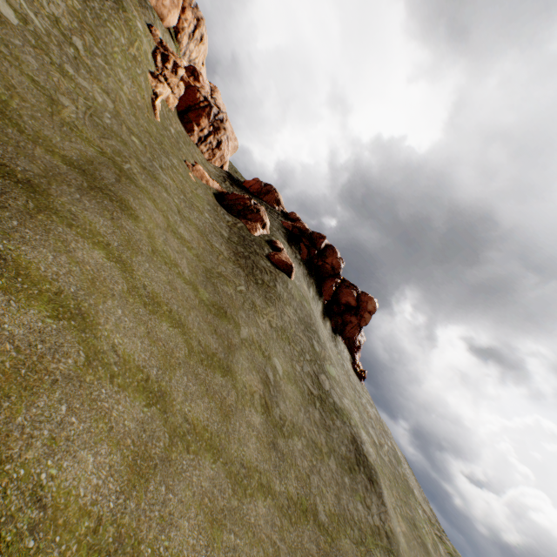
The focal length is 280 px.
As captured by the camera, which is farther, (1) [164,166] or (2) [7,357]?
(1) [164,166]

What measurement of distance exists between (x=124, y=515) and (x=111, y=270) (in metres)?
5.93

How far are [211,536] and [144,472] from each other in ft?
8.91

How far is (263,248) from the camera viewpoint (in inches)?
997

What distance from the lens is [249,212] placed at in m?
28.2

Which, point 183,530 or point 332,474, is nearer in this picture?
point 183,530

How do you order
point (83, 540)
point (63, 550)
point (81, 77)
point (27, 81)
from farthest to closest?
point (81, 77) > point (27, 81) > point (83, 540) > point (63, 550)

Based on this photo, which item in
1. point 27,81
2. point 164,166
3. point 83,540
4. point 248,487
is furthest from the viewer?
point 164,166

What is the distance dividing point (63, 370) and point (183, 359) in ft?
14.1

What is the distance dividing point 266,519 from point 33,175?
42.4 ft

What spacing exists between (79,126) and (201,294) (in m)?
9.09

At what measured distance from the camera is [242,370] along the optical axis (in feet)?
41.8

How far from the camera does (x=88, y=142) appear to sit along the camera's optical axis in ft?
39.9

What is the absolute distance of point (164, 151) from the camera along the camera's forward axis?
21234 mm

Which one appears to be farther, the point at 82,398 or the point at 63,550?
the point at 82,398

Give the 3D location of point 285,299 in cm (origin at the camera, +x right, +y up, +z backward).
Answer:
(52, -170, -2217)

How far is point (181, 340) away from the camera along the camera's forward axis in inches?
386

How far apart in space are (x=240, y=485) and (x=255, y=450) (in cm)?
175

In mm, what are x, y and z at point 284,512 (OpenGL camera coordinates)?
(211, -8699, -10367)

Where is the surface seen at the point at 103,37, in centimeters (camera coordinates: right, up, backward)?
(-1186, 1627, -1883)

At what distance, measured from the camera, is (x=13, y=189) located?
22.8ft

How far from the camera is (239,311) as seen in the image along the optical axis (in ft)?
51.6

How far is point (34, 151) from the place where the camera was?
28.7ft
